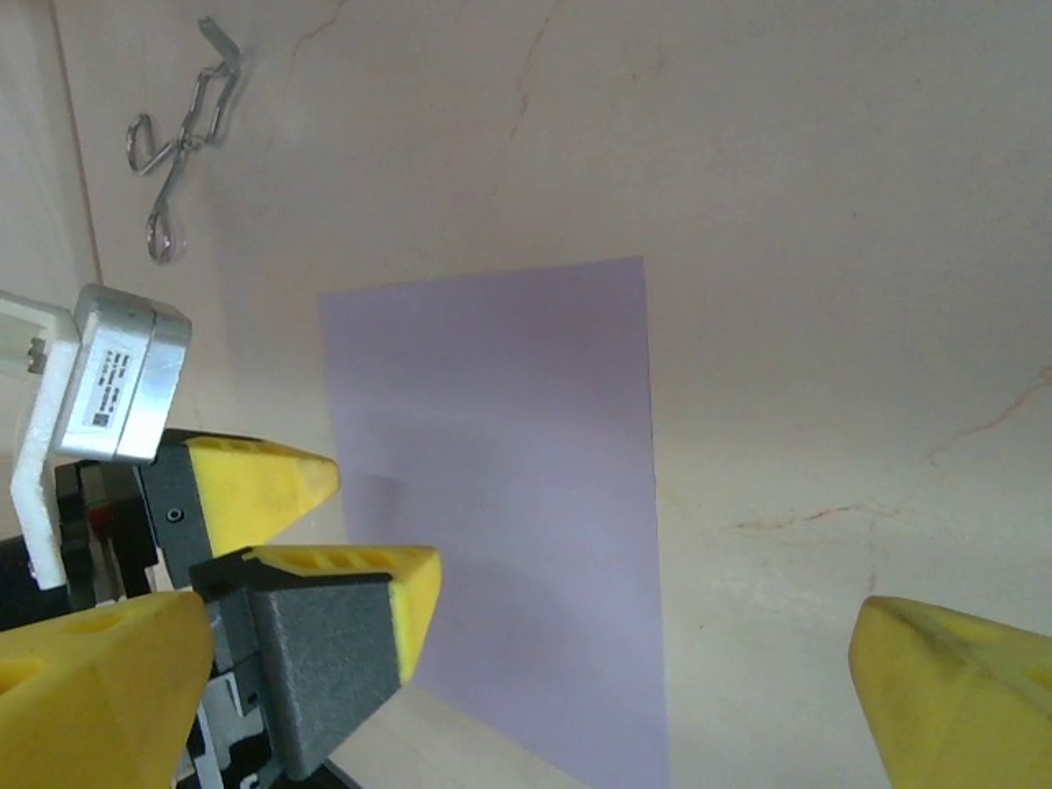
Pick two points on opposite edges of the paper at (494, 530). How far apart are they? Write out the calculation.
Actual size ~ 19.3 cm
Edges: (482, 277), (505, 735)
Apparent size = sqrt((505 - 482)**2 + (735 - 277)**2) = 459 px
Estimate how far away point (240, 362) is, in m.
0.408
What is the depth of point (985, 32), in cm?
12.7
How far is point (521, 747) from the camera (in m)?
0.271
